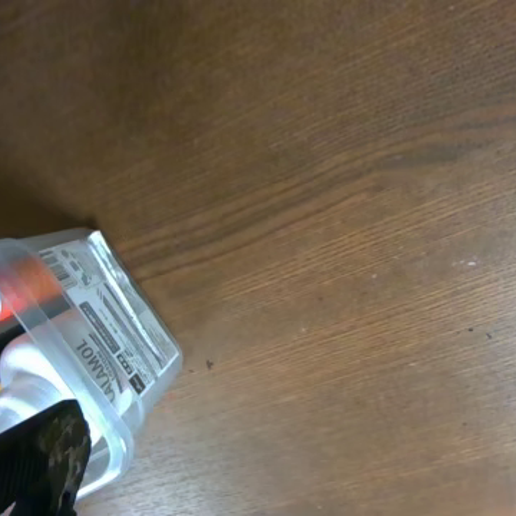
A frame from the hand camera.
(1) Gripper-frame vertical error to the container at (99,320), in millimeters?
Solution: 61 down
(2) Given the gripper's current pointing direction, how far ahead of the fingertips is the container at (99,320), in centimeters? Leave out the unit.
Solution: 13.5
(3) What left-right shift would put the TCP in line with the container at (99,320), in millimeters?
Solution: 111 to the left
